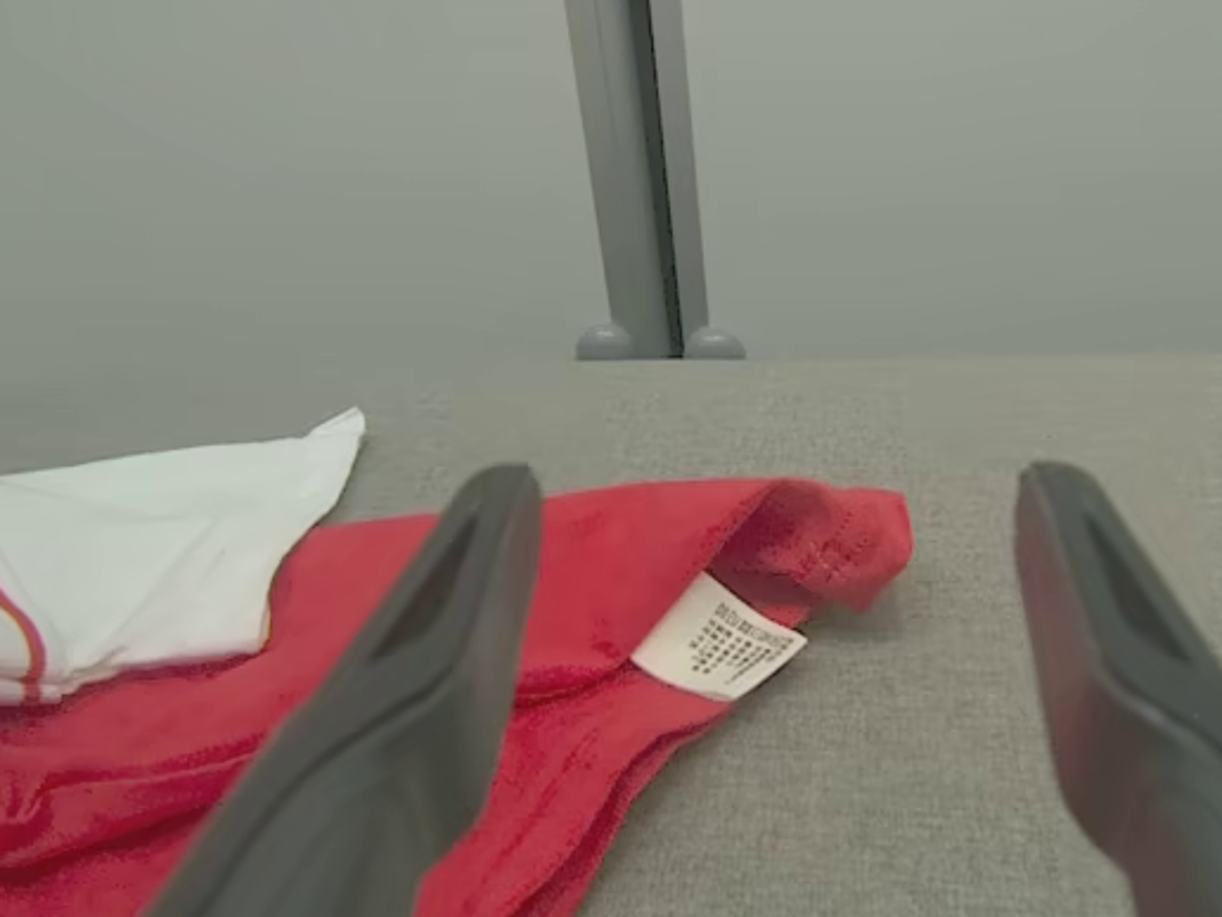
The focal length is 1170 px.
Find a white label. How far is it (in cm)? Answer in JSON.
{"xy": [718, 648], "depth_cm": 25.9}
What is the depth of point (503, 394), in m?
0.411
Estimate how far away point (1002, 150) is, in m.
0.679
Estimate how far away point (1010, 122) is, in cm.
67.1
